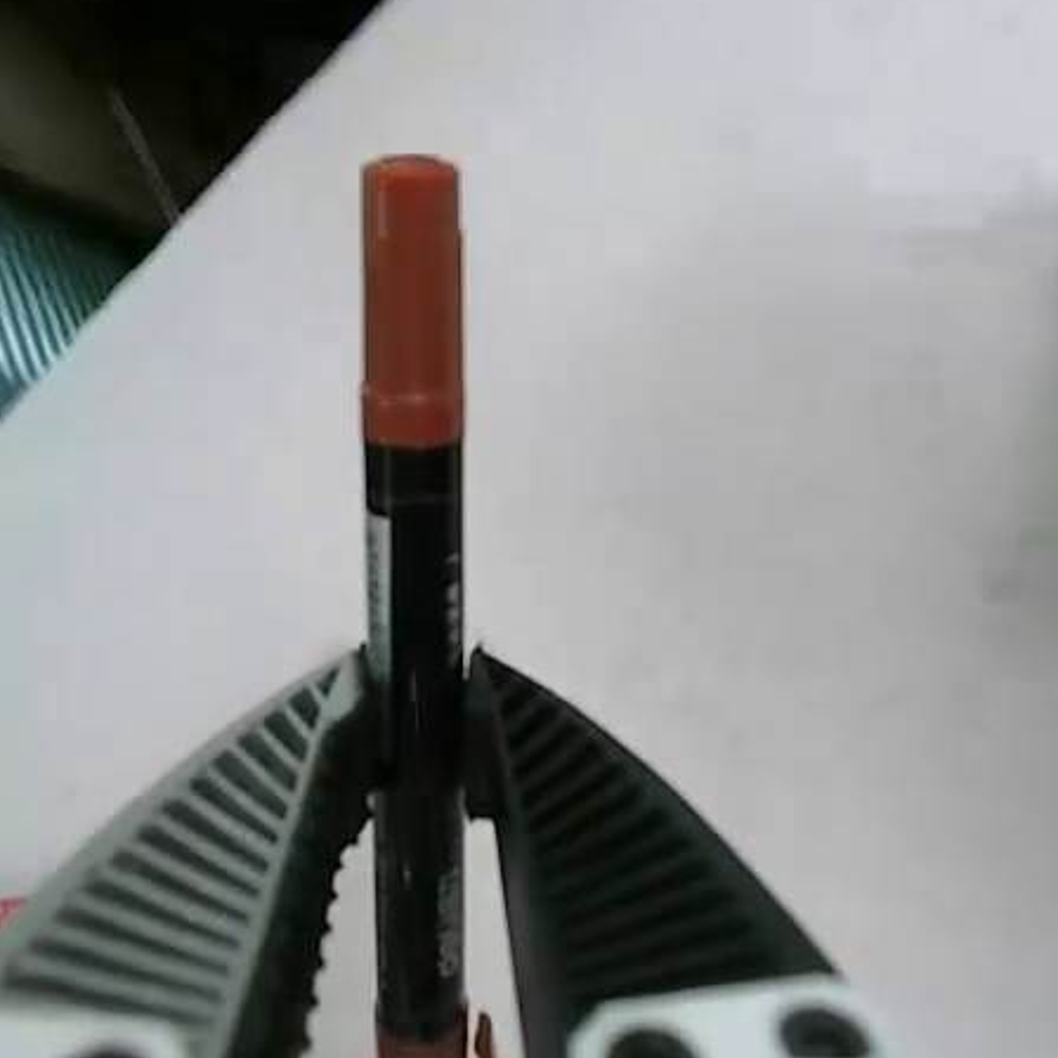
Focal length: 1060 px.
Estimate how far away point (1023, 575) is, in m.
0.288
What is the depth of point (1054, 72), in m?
0.306
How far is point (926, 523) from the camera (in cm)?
30.3
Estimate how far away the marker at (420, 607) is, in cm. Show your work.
Real span ≈ 1.0 cm
Edges: (370, 608), (462, 607)
Span in pixels = √((462 - 370)² + (608 - 607)²) = 92 px
Distance from the camera = focal length · real span / span in pixels = 1060 · 1.0 / 92 = 11.5 cm
